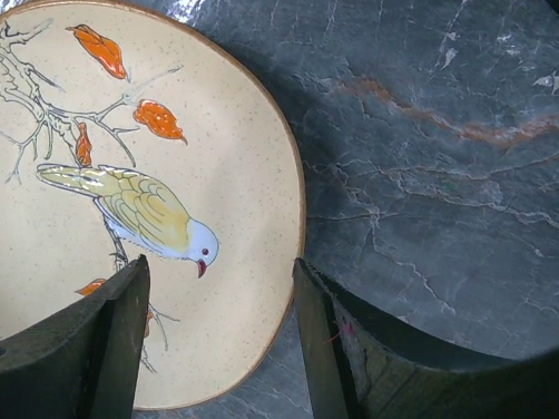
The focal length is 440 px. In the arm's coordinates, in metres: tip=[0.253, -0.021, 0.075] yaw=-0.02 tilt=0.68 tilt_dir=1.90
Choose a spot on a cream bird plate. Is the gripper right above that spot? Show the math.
Cream bird plate: at (100, 138)
Where the gripper would land: (250, 234)
Gap right in the image ~ -0.077 m
Gap up in the image ~ 0.040 m
Image right, in the arm's axes = (cos(yaw), sin(yaw)) = (cos(-0.02), sin(-0.02)) = (1.000, -0.020)
Image up, in the arm's axes = (-sin(yaw), cos(yaw)) = (0.020, 1.000)
Move = gap right * image right + gap up * image up = -0.077 * (1.000, -0.020) + 0.040 * (0.020, 1.000) = (-0.076, 0.042) m
Goal = tip + move = (0.253, -0.021) + (-0.076, 0.042) = (0.177, 0.021) m
Distance to move = sqrt((-0.076)**2 + 0.042**2) = 0.087 m
Lined up (within 0.02 m)? 0.087 >= 0.02, so no
